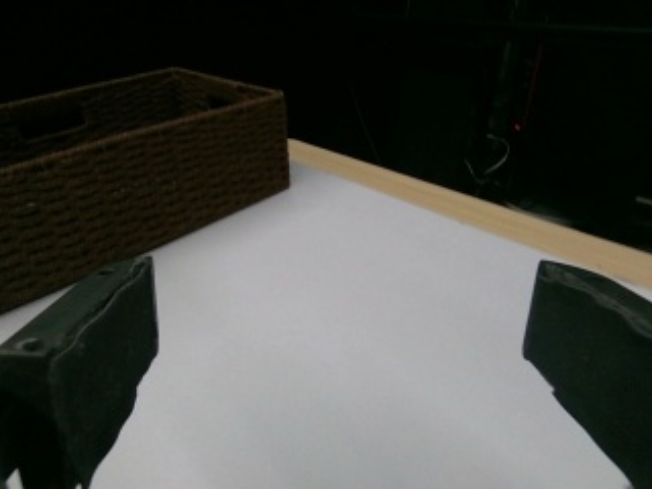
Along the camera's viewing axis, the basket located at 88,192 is 0.39 metres out.
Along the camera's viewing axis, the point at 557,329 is 0.09 metres out.
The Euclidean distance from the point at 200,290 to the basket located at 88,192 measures 0.13 metres.
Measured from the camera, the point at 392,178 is 0.63 metres away.
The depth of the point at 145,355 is 0.09 metres.
